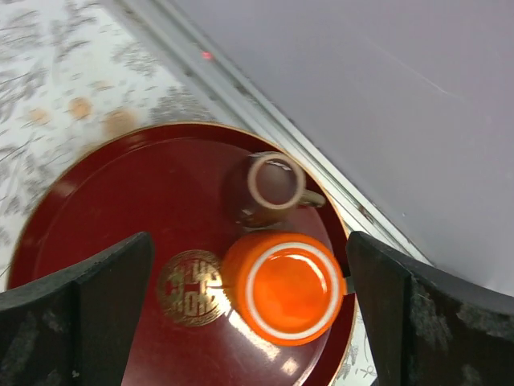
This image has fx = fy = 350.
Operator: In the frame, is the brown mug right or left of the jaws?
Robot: right
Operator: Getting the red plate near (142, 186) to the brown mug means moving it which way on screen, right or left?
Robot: right
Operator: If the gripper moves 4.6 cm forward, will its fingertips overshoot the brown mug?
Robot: no
